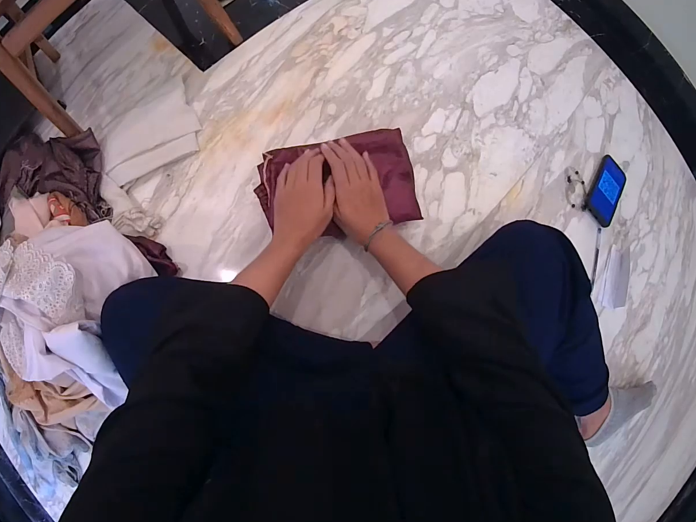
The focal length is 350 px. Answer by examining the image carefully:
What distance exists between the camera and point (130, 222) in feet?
1.818

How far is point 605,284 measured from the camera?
1.988ft

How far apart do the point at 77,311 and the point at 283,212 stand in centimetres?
34.0

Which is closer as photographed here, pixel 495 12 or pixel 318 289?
pixel 318 289

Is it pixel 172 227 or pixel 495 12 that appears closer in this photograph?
pixel 172 227

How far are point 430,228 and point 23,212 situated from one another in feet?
2.557

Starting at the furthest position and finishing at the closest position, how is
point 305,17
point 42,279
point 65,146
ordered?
point 305,17
point 65,146
point 42,279

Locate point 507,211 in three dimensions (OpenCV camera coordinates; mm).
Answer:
(304, -87, 618)

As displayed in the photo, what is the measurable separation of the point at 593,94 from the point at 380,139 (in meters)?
0.607

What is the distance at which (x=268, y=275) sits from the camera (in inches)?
17.52

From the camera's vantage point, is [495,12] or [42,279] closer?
[42,279]

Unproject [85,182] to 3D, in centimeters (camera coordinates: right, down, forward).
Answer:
(-48.5, -13.9, 51.1)

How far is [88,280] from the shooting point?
1.424 ft

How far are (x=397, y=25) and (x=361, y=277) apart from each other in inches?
21.51

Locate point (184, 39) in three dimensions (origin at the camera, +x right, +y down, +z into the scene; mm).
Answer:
(-518, -724, 897)

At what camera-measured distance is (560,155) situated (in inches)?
24.88

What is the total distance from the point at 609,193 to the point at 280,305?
0.726 metres

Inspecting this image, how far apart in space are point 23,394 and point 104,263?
351 millimetres

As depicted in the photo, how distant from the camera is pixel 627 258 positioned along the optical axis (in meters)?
0.602

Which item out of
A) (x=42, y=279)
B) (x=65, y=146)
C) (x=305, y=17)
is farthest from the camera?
(x=305, y=17)

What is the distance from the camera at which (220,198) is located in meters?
0.597

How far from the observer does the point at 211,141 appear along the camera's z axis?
0.607m

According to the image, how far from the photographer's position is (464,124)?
2.070 feet
